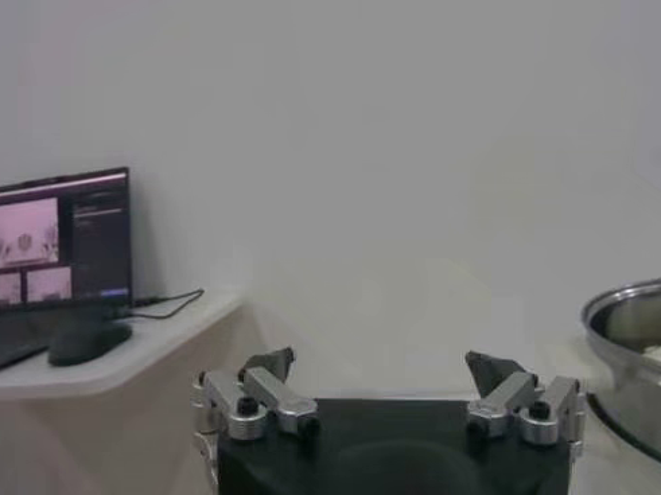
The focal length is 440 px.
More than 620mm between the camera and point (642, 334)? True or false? false
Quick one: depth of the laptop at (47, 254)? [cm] It's roughly 84.3cm from the lens.
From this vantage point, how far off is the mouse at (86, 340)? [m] About 0.556m from the camera.
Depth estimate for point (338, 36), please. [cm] It's about 71.5cm away.
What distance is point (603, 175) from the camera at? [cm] 63.8cm from the camera.
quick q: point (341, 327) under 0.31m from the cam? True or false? false
